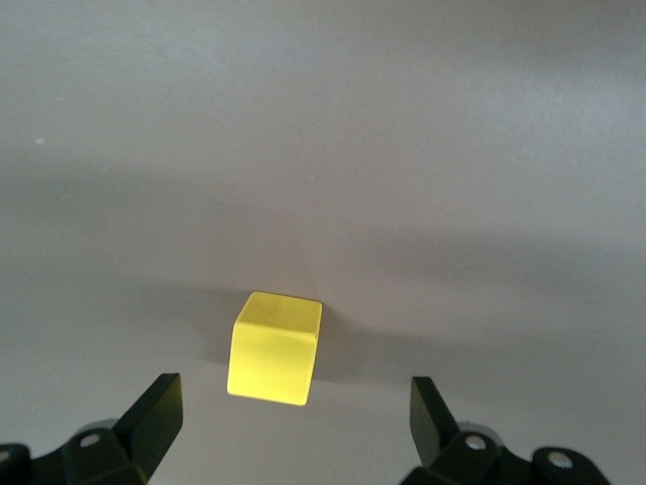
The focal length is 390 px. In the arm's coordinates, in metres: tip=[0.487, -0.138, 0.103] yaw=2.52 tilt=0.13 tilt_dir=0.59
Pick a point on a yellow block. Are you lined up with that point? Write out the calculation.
Yellow block: pixel (277, 327)
Where the gripper would land: (315, 292)
Error right in the image ≈ -0.020 m
Error up in the image ≈ -0.005 m
Image right, in the arm's axes = (cos(yaw), sin(yaw)) = (cos(2.52), sin(2.52)) = (-0.813, 0.582)
Image up, in the arm's axes = (-sin(yaw), cos(yaw)) = (-0.582, -0.813)
Move = error right * image right + error up * image up = -0.020 * (-0.813, 0.582) + (-0.005) * (-0.582, -0.813) = (0.019, -0.008) m
New position = tip + move = (0.487, -0.138) + (0.019, -0.008) = (0.506, -0.146) m
Length of the move = sqrt(0.019^2 + (-0.008)^2) = 0.021 m
Lined up (within 0.02 m)? 0.021 >= 0.02, so no
